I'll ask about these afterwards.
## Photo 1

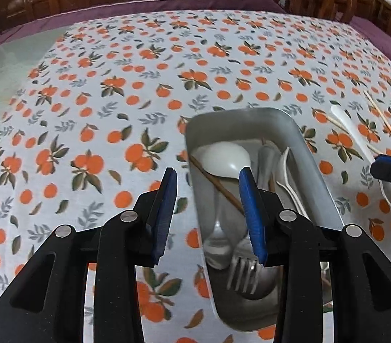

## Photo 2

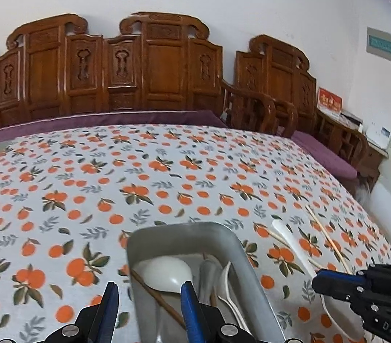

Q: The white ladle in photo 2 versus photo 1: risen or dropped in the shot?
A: Dropped.
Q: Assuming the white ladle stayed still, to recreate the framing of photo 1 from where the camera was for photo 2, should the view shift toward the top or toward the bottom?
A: Toward the bottom.
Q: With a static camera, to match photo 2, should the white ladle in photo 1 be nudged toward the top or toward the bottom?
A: Toward the bottom.
